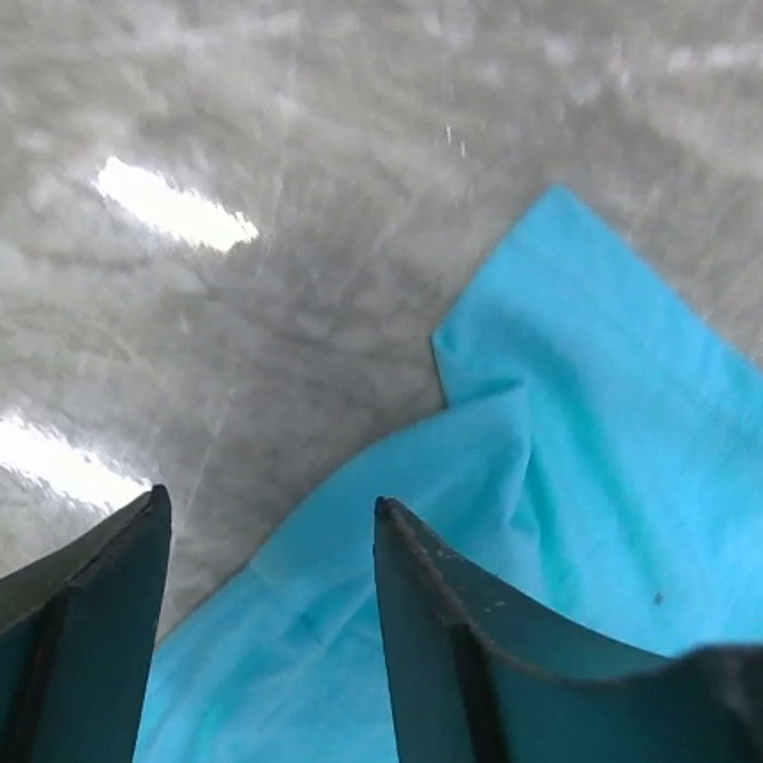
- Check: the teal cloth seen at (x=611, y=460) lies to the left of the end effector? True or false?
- False
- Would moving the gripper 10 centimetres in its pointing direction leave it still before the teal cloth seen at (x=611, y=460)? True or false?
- False
